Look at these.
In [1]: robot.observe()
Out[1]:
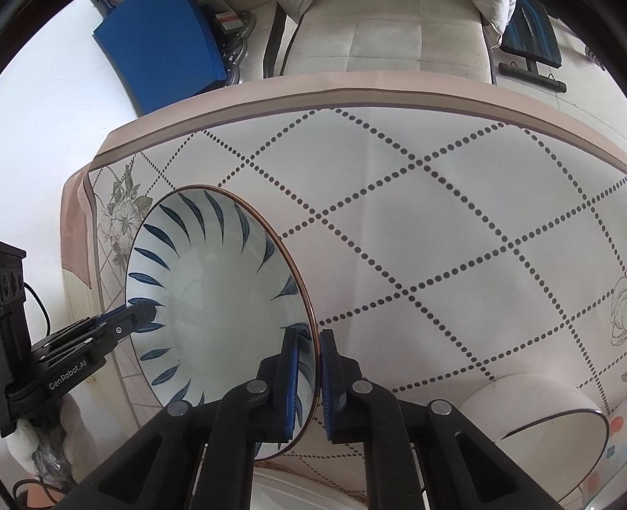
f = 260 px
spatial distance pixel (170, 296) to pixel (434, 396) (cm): 19.8
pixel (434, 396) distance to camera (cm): 12.1
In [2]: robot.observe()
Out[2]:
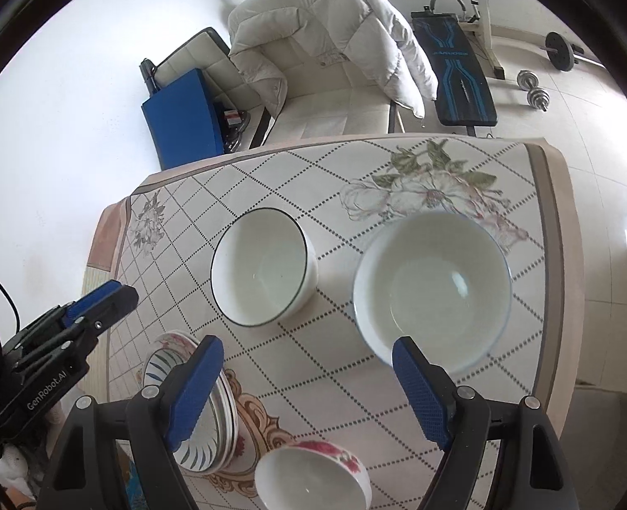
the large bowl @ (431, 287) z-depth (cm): 18.8
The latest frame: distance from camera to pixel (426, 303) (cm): 18.8
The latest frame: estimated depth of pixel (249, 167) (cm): 34.0
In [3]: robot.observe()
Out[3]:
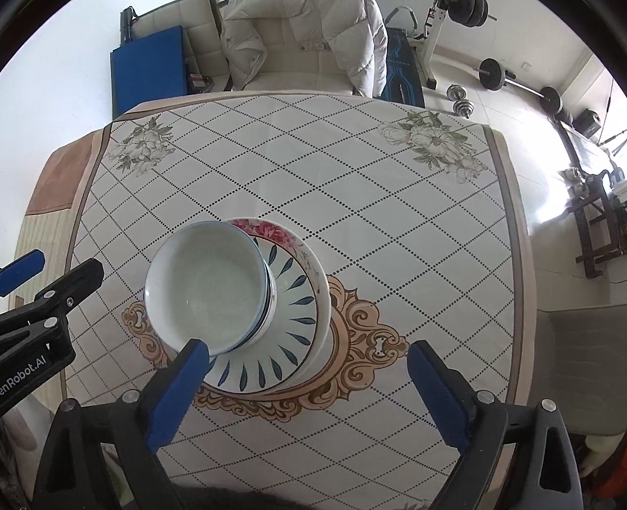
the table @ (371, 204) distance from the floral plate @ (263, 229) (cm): 14.5
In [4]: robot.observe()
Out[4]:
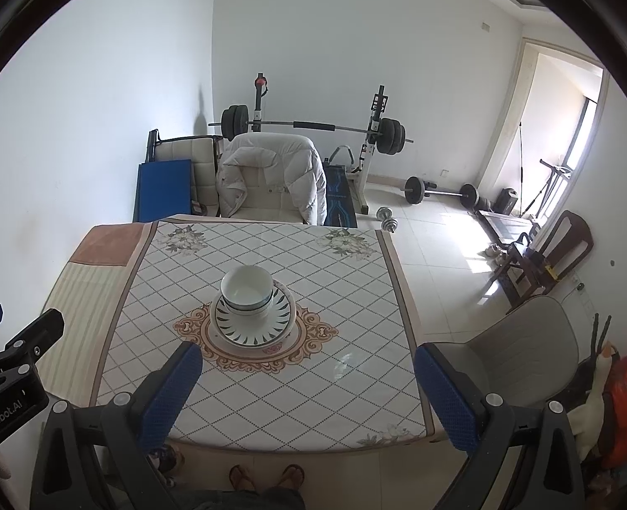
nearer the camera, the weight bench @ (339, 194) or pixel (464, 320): pixel (464, 320)
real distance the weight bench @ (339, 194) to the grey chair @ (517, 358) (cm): 164.1
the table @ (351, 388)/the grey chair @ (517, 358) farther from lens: grey chair
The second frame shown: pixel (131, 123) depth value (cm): 72.3
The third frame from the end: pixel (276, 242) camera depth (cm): 26.4
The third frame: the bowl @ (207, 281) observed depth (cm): 21.1
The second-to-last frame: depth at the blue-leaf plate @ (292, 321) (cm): 26.8
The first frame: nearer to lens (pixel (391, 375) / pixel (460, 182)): pixel (460, 182)
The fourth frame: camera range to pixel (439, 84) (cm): 176.9
